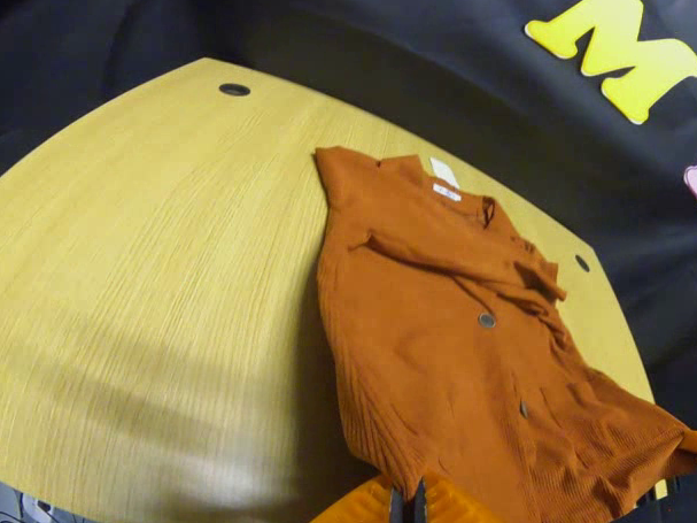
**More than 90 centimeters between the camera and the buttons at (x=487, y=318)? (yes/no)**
no

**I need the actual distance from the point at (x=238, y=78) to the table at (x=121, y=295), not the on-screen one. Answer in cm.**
51.8 centimeters

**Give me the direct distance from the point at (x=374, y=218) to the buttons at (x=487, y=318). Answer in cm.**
18.2 centimeters

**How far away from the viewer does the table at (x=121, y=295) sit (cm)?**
23.6 centimeters

